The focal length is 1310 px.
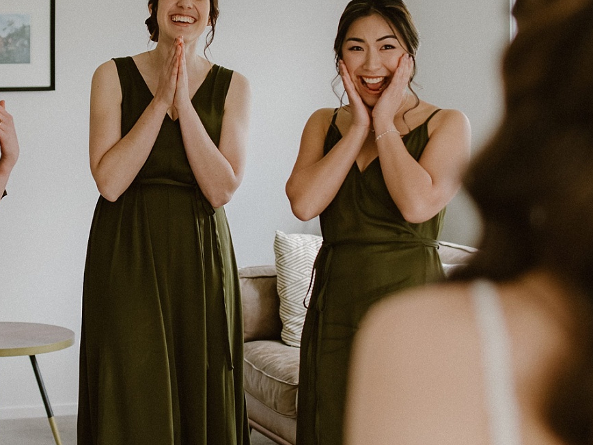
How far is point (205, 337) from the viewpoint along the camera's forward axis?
3135 millimetres

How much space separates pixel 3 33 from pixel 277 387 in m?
1.99

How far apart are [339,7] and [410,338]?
5.14 m

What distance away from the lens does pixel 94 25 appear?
5585 mm

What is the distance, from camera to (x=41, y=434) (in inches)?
215

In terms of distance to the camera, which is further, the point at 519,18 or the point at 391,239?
the point at 391,239

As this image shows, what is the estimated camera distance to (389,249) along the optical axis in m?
2.95

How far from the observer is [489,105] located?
5.35 metres

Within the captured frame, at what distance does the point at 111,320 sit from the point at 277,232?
2.62 metres

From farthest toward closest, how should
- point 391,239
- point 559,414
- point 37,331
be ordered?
point 37,331 → point 391,239 → point 559,414

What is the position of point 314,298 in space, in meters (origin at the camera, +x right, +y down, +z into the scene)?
(0.04, 0.17, 3.01)

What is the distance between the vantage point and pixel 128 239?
3119 millimetres

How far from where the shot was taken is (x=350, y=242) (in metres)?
2.96

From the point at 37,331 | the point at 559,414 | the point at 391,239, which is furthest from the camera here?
the point at 37,331

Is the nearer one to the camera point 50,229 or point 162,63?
point 162,63

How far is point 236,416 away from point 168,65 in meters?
0.87

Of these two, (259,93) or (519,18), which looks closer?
(519,18)

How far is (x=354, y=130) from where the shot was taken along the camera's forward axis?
116 inches

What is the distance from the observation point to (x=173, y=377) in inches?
124

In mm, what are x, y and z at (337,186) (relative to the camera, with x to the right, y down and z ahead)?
(90, -82, 2948)

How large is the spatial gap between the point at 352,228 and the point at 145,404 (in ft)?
2.14

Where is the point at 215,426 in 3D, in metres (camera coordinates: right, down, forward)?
(-0.20, 0.49, 3.17)

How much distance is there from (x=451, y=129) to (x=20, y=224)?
9.99 feet
